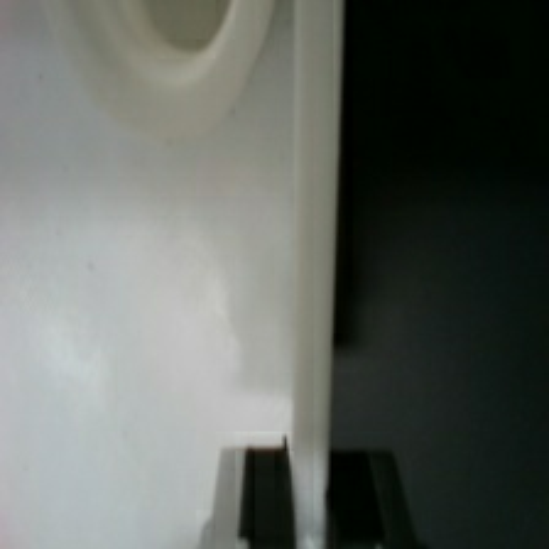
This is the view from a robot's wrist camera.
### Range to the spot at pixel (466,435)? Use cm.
Roughly 12 centimetres.

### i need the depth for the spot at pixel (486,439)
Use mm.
Roughly 119 millimetres.

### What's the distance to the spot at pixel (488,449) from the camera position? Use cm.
Roughly 12 centimetres.

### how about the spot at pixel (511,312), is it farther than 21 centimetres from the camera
No.

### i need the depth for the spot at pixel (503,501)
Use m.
Roughly 0.12 metres.

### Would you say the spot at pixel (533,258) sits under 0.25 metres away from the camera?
Yes.

